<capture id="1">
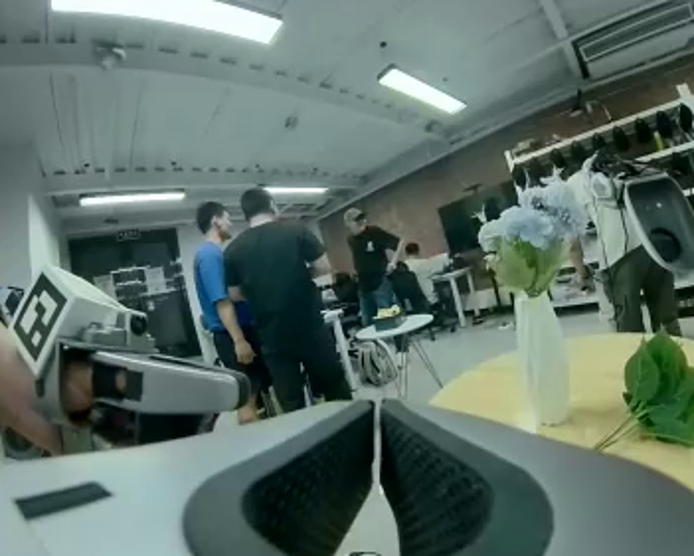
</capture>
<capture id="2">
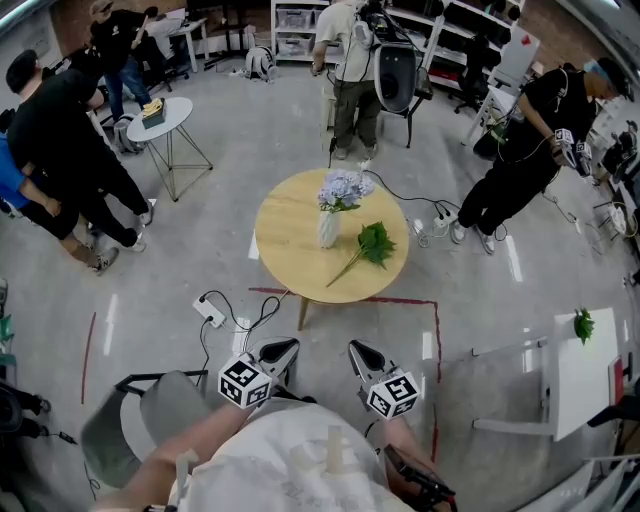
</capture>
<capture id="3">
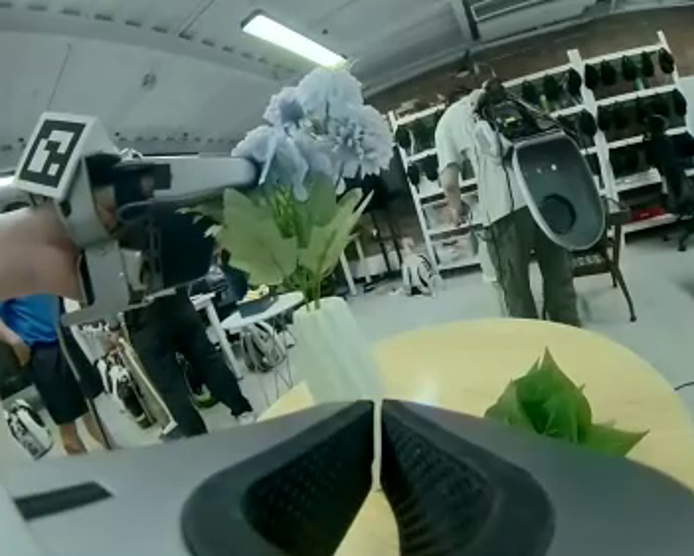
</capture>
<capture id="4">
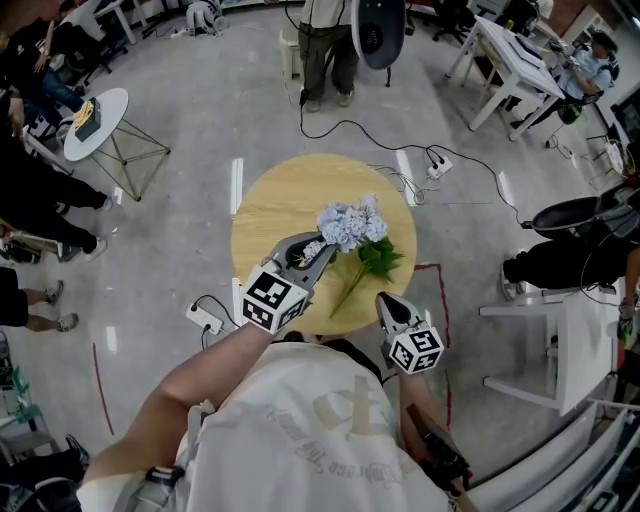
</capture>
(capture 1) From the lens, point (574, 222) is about 0.33m away.
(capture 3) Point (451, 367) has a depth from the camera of 0.46m.
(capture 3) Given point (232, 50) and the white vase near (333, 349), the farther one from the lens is point (232, 50).
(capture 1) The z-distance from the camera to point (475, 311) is 4.03m.
